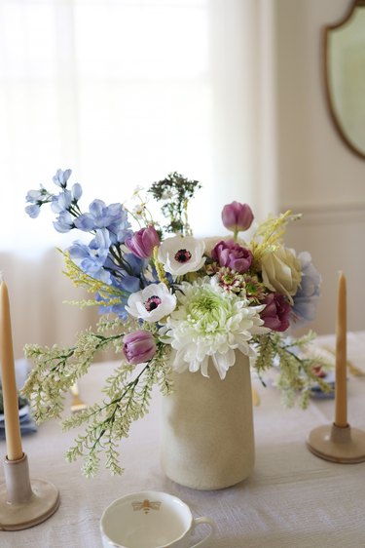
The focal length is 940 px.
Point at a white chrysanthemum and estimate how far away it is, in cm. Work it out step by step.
Pixel: (210, 327)
Edges: (174, 349), (264, 306)
Size in pixels = √((264 - 174)² + (349 - 306)²) = 100 px
Physical size ≈ 13.2 cm
Depth = focal length · physical size / size in pixels = 940 · 13.2 / 100 = 124.1 cm
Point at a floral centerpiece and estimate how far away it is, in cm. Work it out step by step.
Pixel: (169, 307)
Edges: (29, 357), (310, 257)
Size in pixels = √((310 - 29)² + (357 - 257)²) = 298 px
Physical size ≈ 41.7 cm
Depth = focal length · physical size / size in pixels = 940 · 41.7 / 298 = 131.5 cm
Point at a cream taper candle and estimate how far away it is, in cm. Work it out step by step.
Pixel: (341, 358)
Edges: (341, 272), (341, 426)
Size in pixels = 426 - 272 = 154 px
Physical size ≈ 24.5 cm
Depth = focal length · physical size / size in pixels = 940 · 24.5 / 154 = 149.5 cm
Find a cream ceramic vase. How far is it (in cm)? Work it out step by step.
Pixel: (208, 428)
Edges: (197, 489), (237, 352)
Size in pixels = √((237 - 197)² + (489 - 352)²) = 143 px
Physical size ≈ 20.8 cm
Depth = focal length · physical size / size in pixels = 940 · 20.8 / 143 = 136.7 cm
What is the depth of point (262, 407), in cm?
169.8
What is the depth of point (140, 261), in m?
1.344
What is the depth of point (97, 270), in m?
1.322
